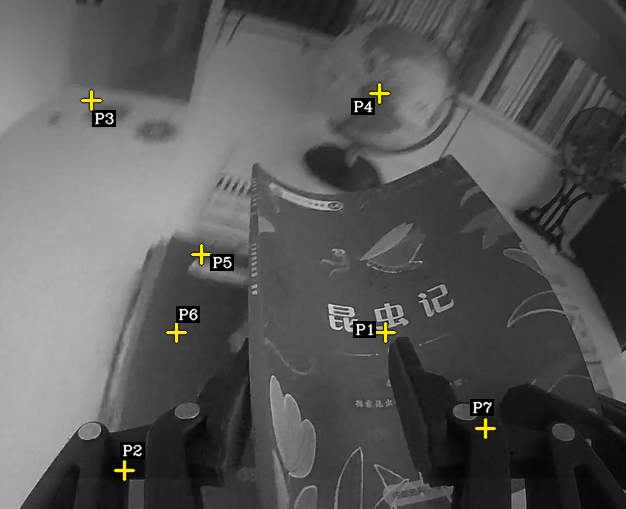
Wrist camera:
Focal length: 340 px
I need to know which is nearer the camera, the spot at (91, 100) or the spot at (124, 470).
spot at (124, 470)
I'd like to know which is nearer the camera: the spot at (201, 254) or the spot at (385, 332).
spot at (385, 332)
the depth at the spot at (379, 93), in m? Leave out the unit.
0.380
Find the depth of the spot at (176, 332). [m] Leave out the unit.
0.210
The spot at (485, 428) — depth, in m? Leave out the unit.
0.065
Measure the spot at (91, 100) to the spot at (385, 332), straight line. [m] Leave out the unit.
0.664
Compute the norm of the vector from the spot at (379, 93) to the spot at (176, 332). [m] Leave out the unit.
0.348
